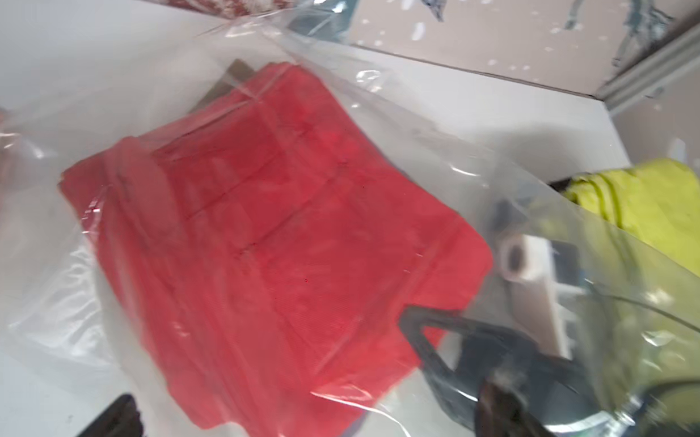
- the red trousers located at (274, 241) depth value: 27 cm
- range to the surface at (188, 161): 28 cm
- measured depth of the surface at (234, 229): 26 cm
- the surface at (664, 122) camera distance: 74 cm
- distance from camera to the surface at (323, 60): 50 cm
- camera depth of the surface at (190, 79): 40 cm
